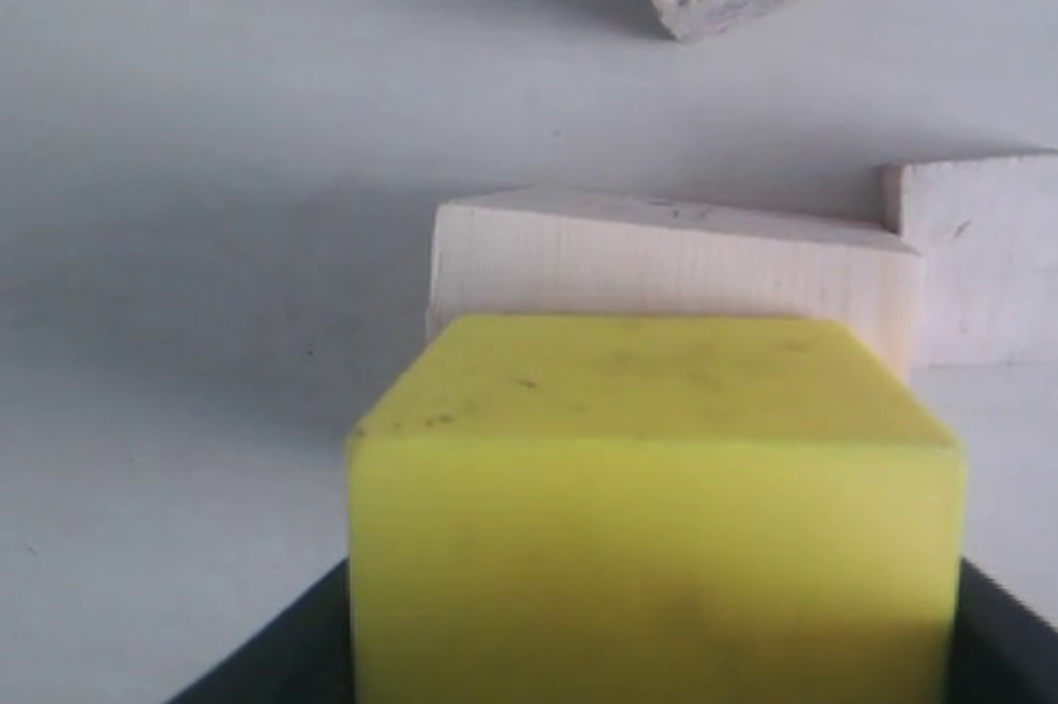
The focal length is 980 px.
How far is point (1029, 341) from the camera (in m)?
0.186
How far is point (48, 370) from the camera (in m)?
0.265
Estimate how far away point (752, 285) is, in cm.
15.2
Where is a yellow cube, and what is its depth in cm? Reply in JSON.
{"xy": [657, 547], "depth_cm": 9.6}
